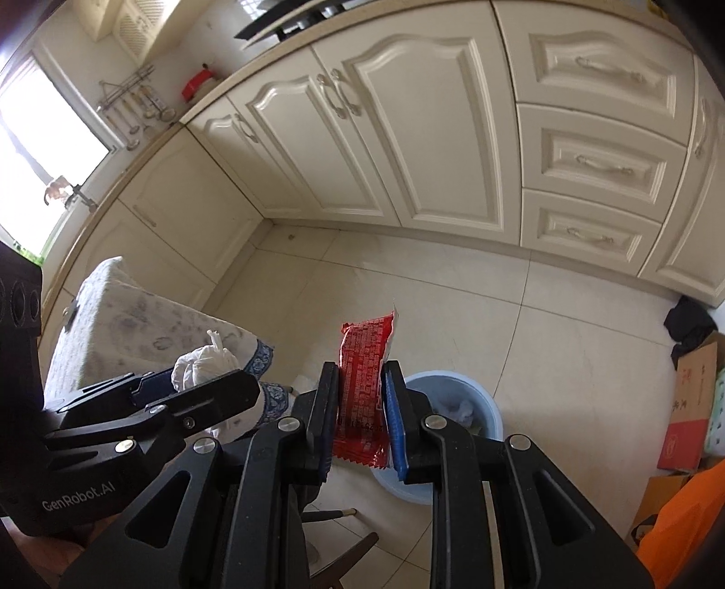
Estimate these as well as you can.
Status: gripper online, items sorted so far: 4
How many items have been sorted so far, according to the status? 4 items
Who is nearer to the camera, point x=193, y=90 or point x=459, y=338? point x=459, y=338
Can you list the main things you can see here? I can see a gripper holding a red packet, a light blue bucket, cream cupboards and drawers, a tiled floor, a cloth-covered table, hanging utensils, a window and a cardboard box.
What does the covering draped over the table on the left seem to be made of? Patterned fabric
For this image, is point x=281, y=204 less than 2 metres away from the camera? yes
Which lies at the greater depth: the bin @ x=453, y=390 or the red foil snack wrapper @ x=365, y=358? the bin
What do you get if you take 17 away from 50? 33
What's the 3D distance the bin @ x=453, y=390 to the red foil snack wrapper @ x=365, y=358, in m? Roughly is fine. 0.46 metres
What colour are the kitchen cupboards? The cupboards are cream-coloured.
